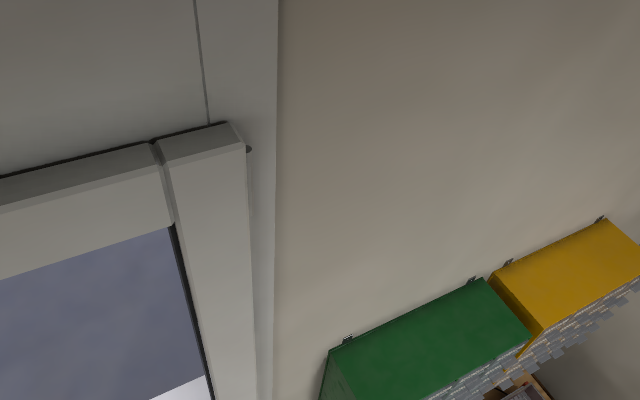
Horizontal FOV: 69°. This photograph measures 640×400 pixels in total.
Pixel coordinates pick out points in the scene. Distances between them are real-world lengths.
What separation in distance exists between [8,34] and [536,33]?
1.763ft

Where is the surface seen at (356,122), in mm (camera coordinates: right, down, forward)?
(40, -86, 514)

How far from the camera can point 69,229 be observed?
36.2cm

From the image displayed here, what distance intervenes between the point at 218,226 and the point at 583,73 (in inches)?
22.69

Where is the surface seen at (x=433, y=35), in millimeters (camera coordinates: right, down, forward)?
(117, -169, 478)

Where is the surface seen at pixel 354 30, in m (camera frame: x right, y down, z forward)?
(0.032, -0.155, 0.425)

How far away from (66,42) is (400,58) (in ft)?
1.006

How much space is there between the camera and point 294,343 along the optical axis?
859 millimetres

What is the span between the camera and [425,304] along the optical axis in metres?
1.060

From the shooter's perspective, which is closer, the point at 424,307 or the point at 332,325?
the point at 332,325

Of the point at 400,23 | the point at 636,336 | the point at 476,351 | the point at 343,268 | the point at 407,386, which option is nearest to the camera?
the point at 400,23

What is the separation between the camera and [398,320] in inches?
40.45

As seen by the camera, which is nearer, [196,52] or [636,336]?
[196,52]

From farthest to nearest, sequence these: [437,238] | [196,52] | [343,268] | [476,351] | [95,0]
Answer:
1. [476,351]
2. [437,238]
3. [343,268]
4. [196,52]
5. [95,0]

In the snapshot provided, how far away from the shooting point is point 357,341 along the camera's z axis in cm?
98.6

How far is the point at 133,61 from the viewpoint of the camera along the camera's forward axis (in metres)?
0.334

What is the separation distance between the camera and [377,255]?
77.1cm

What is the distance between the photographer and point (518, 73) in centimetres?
60.0

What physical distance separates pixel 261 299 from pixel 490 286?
0.720m

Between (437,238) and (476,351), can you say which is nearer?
(437,238)

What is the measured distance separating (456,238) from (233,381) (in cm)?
47.4

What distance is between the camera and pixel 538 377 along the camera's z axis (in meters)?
2.559

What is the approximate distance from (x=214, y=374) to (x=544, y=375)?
239.7 centimetres
